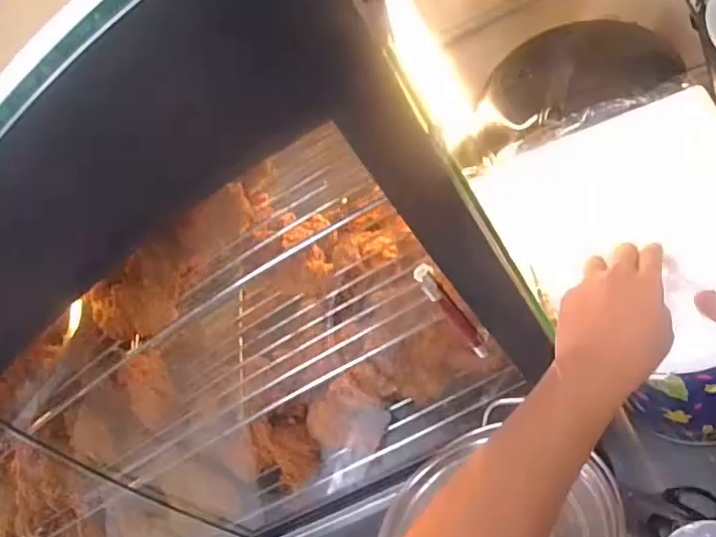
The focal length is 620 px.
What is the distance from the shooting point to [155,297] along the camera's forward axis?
492 mm

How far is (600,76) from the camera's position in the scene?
2.507 feet

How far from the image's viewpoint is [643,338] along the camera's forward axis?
0.399 m

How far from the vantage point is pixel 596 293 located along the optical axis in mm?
415

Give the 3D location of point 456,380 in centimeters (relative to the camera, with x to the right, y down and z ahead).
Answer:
(10.1, 11.6, 63.3)

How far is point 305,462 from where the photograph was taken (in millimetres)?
641

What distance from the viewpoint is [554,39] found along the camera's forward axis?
780 millimetres

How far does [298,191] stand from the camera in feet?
1.760

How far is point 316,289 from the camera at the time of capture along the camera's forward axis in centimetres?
60.7

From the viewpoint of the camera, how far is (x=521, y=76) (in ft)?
2.610
